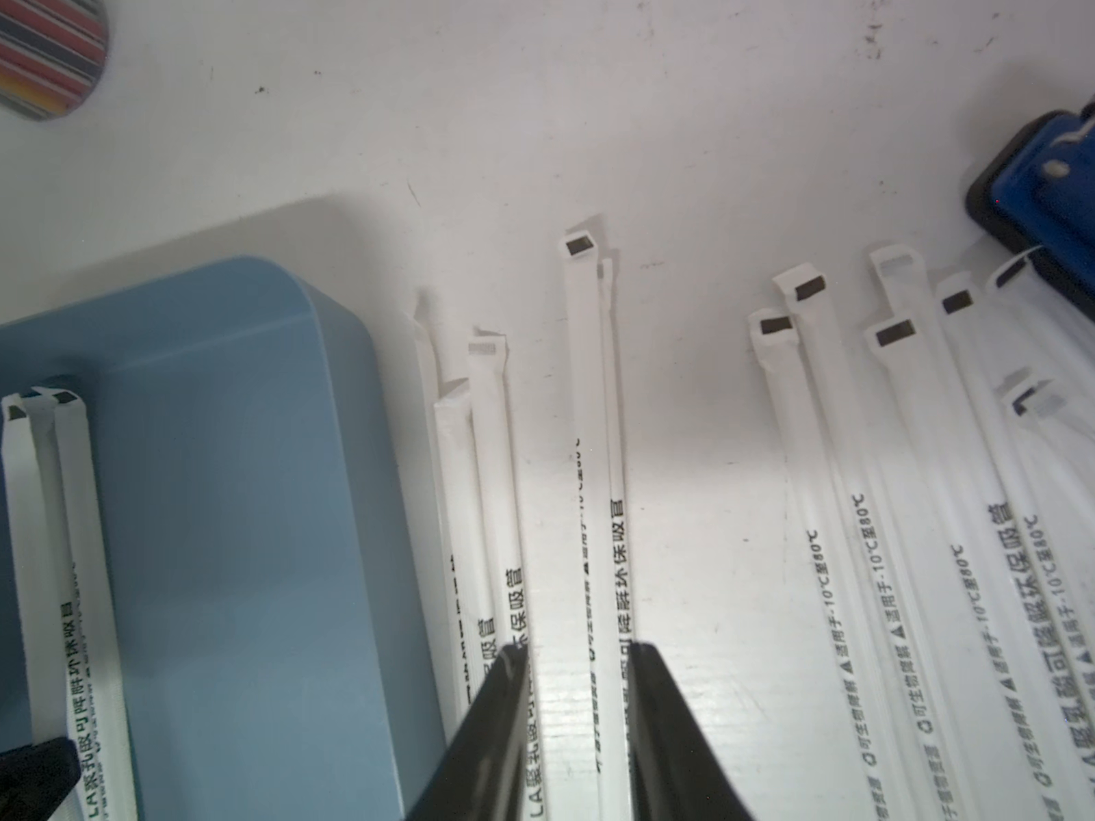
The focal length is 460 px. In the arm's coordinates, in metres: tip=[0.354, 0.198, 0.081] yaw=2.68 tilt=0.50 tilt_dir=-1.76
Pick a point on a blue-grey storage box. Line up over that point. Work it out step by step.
Blue-grey storage box: at (220, 366)
Going straight down, the gripper lands at: (594, 564)
Error right in the picture ≈ -0.149 m
Error up in the picture ≈ 0.066 m
Picture right, in the arm's axes = (cos(yaw), sin(yaw)) = (cos(2.68), sin(2.68)) = (-0.895, 0.445)
Picture up, in the arm's axes = (-sin(yaw), cos(yaw)) = (-0.445, -0.895)
Move = error right × picture right + error up × picture up = -0.149 × (-0.895, 0.445) + 0.066 × (-0.445, -0.895) = (0.104, -0.125) m
Goal = tip + move = (0.354, 0.198) + (0.104, -0.125) = (0.458, 0.073) m
Distance to move = √(0.104² + (-0.125)²) = 0.163 m
Lined up before the move (within 0.02 m)? 0.163 ≥ 0.02, so no
